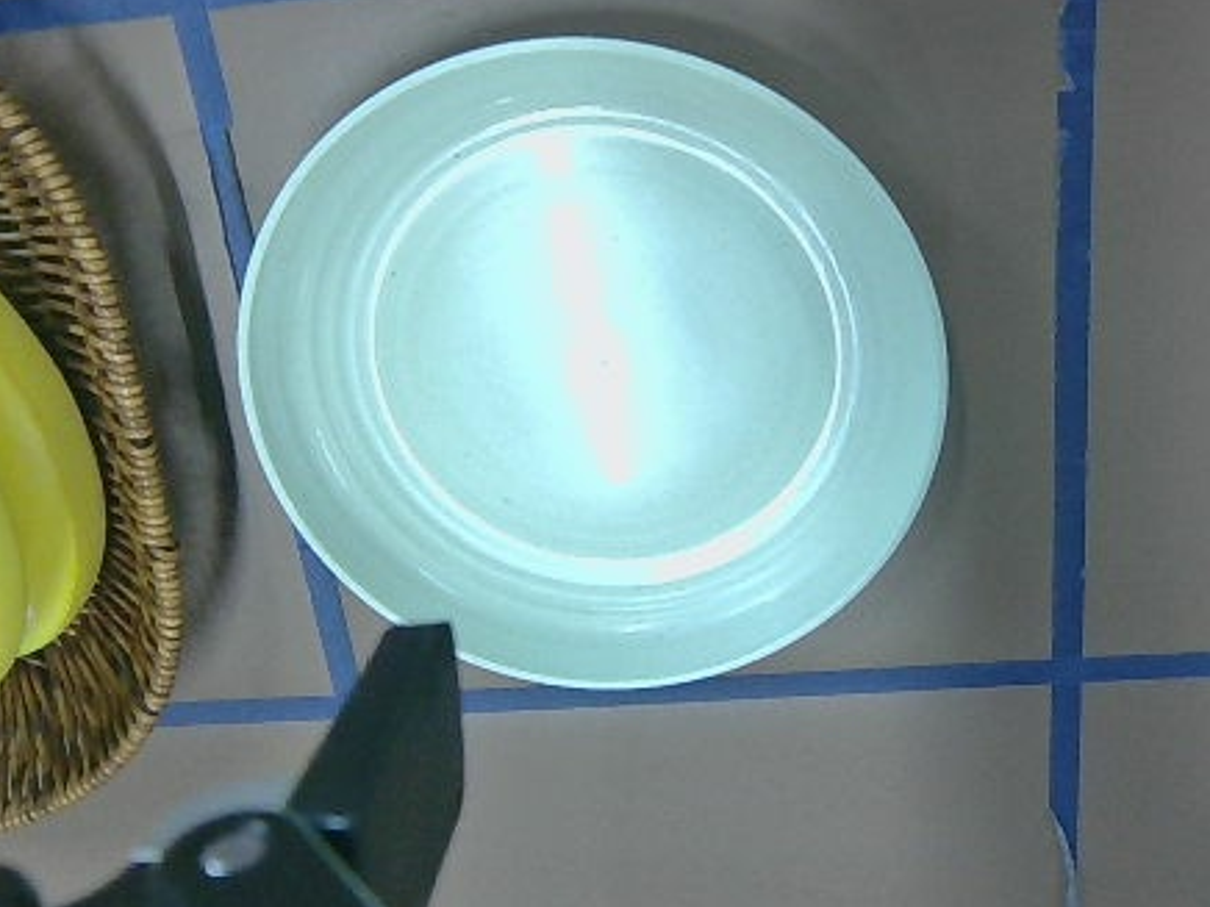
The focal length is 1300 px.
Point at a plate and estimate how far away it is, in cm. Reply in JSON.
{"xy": [592, 337], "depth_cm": 37.6}
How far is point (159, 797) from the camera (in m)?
0.455
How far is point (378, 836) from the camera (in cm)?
11.3
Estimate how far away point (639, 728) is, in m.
0.436
